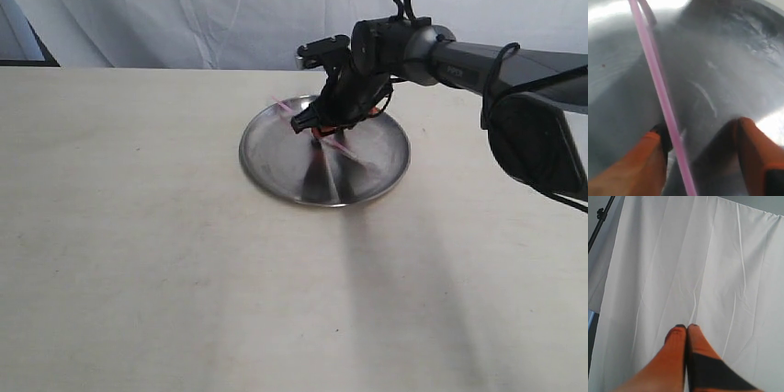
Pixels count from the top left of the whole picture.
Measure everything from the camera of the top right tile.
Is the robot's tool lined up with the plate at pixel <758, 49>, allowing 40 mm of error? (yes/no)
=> no
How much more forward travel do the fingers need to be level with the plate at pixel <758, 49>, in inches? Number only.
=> 1.1
